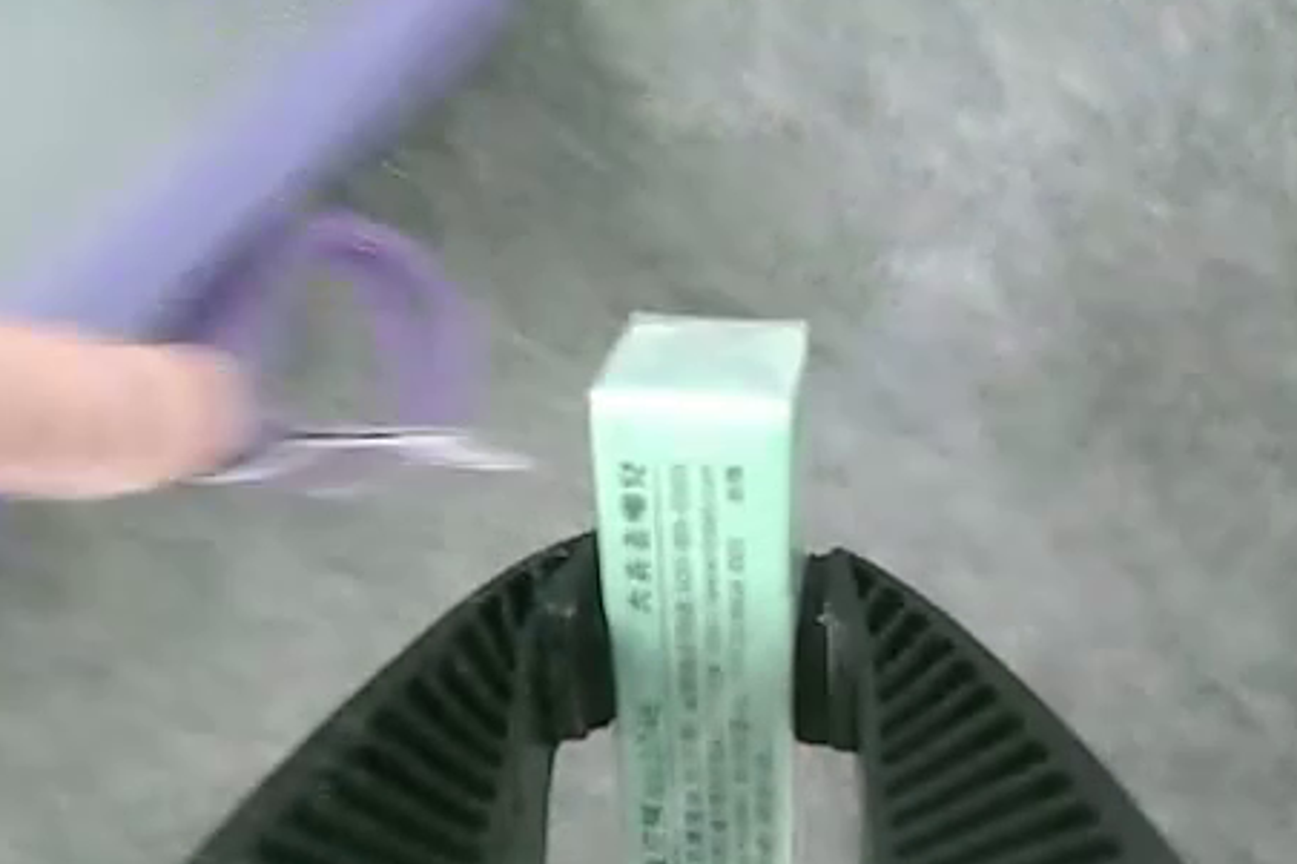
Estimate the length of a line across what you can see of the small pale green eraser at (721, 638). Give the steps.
True size ≈ 1.6 cm
Endpoints: (609, 636), (792, 640)
Size in the image = √((792 − 609)² + (640 − 636)²) = 183 px
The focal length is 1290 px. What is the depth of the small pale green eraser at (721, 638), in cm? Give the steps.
Distance from the camera = focal length × true size ÷ size in the image = 1290 × 1.6 ÷ 183 = 11.3 cm
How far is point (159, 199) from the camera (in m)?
0.259
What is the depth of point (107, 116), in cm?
25.9
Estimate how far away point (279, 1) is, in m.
0.260
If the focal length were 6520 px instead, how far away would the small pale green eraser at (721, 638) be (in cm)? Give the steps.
Distance from the camera = focal length × true size ÷ size in the image = 6520 × 1.6 ÷ 183 = 57.0 cm
